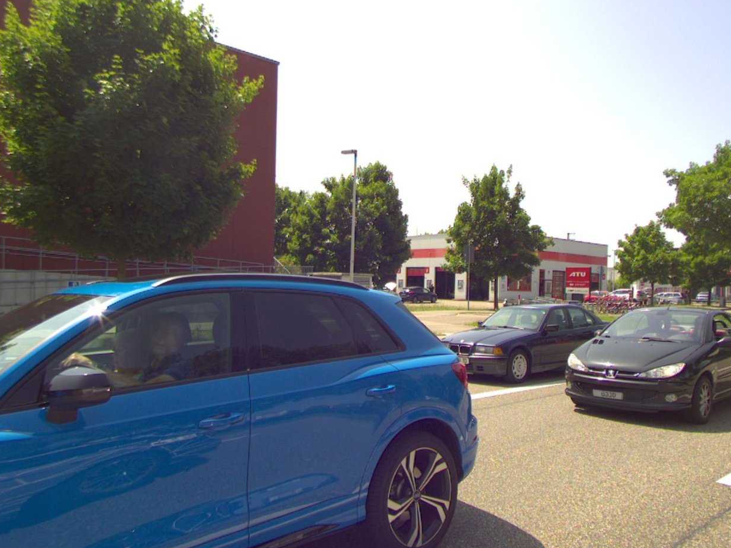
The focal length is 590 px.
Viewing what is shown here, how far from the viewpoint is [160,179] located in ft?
38.1

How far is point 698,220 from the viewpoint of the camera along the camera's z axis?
3269 centimetres

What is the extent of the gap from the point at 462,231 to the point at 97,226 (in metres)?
26.3

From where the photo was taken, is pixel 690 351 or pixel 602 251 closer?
pixel 690 351

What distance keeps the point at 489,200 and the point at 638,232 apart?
2365 cm

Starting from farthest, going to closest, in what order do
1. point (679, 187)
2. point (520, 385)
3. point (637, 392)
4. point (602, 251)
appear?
1. point (602, 251)
2. point (679, 187)
3. point (520, 385)
4. point (637, 392)

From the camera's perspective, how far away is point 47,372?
11.4 ft

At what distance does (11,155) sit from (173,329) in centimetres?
1056

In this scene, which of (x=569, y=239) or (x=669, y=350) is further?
(x=569, y=239)

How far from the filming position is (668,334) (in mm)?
9139

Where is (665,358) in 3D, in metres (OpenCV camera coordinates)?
(3.60, 0.98, 7.18)

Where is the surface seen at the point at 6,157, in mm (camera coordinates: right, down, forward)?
(-6975, -2177, 11224)

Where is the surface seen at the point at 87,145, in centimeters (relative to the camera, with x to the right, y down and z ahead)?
(-537, -239, 1120)

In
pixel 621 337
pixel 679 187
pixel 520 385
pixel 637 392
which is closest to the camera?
pixel 637 392

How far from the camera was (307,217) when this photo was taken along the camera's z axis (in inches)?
1512

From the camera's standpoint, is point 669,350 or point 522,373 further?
point 522,373

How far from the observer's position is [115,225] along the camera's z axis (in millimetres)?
11433

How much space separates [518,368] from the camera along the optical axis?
1029 cm

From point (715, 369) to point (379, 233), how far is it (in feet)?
94.2

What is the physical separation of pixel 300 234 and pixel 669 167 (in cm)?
2189

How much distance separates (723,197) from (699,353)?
91.8ft

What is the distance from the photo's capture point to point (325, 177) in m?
39.8

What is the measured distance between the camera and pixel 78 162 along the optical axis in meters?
11.2
